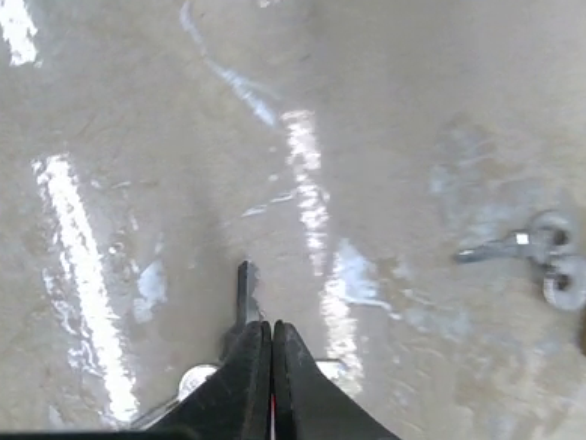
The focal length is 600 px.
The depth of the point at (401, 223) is 0.204 metres.
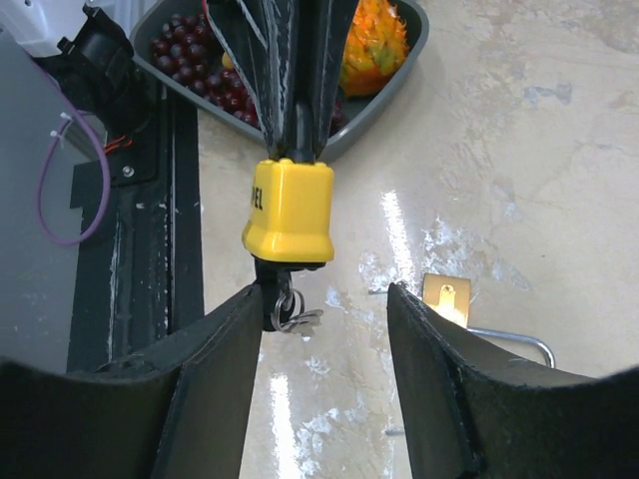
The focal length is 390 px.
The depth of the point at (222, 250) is 0.448 metres.
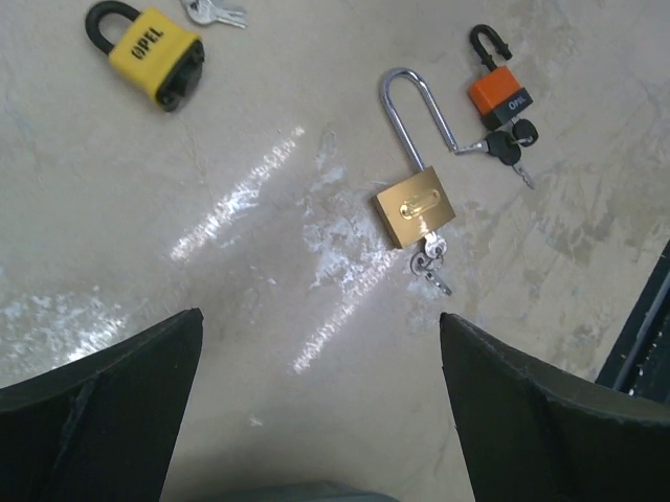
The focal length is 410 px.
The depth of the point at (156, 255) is 0.257 metres.
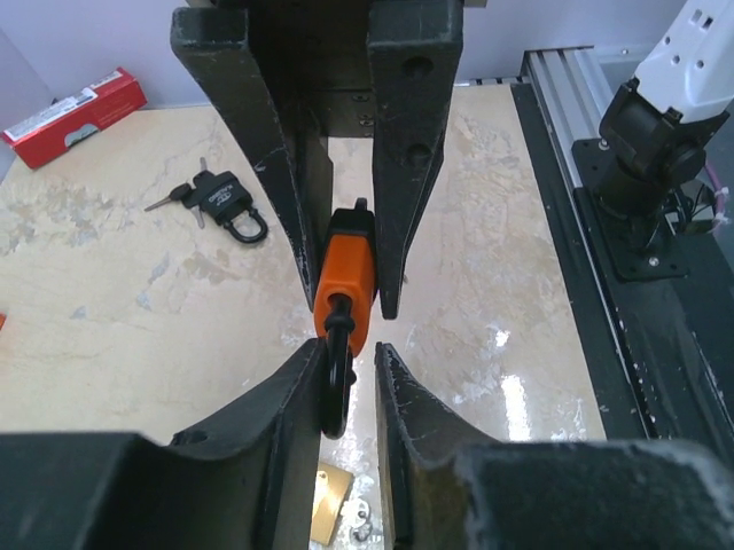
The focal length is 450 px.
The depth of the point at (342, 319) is 0.143 metres.
